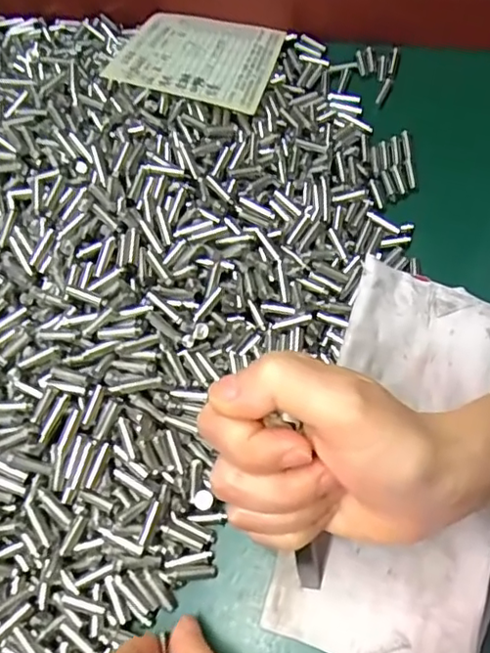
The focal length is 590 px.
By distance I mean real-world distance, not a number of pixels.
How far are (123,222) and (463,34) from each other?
246 millimetres

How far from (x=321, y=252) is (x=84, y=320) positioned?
12.3 centimetres

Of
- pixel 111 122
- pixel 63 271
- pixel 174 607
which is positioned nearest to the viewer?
pixel 174 607

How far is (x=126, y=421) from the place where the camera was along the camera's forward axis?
275 millimetres

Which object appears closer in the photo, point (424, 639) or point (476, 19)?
point (424, 639)

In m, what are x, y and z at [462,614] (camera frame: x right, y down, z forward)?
(0.092, 0.123, 0.240)

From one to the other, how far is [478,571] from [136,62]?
32.4 cm

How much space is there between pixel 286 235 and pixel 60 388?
0.14 metres

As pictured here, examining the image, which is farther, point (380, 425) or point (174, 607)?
point (174, 607)

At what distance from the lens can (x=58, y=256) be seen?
0.995 feet

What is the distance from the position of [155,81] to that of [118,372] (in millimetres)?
171

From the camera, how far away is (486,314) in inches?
11.33

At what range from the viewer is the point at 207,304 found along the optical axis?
0.964ft

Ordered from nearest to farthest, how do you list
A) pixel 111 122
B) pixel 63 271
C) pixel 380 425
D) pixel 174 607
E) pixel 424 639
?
pixel 380 425 → pixel 424 639 → pixel 174 607 → pixel 63 271 → pixel 111 122

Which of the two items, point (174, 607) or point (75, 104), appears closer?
point (174, 607)

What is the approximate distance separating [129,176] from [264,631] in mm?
232

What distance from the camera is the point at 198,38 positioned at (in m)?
0.38

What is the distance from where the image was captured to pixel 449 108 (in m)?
0.43

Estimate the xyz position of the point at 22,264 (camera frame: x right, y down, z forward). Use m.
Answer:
(-0.111, -0.031, 0.310)

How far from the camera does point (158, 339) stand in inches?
11.23

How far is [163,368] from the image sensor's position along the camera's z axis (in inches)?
11.34

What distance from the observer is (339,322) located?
0.983 feet

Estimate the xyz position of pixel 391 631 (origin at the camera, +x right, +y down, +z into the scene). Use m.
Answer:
(0.063, 0.130, 0.243)
